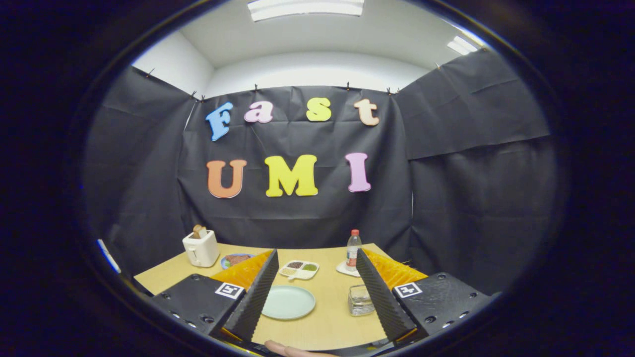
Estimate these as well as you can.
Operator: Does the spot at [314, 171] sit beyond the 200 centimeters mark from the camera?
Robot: no
